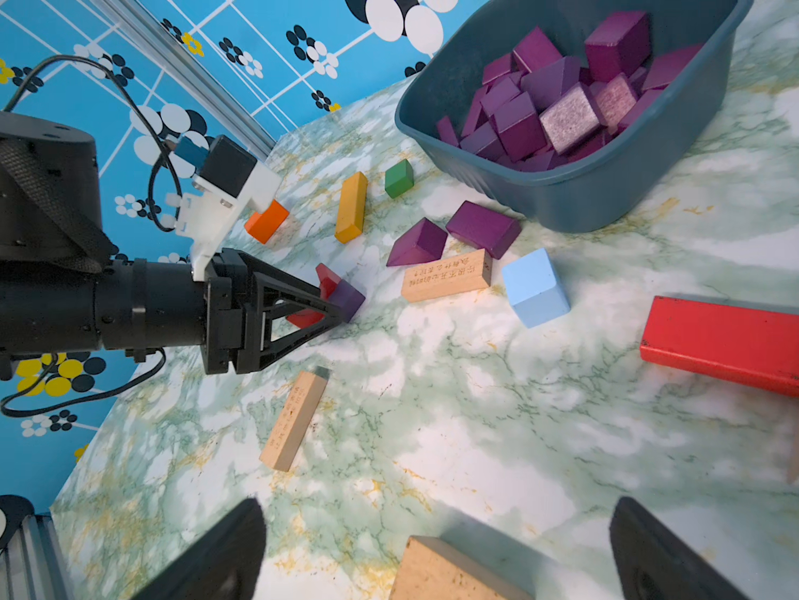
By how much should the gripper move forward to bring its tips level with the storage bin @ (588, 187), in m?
approx. 0.144 m
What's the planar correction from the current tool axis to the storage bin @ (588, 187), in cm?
right by 8.7 cm, up by 5.7 cm
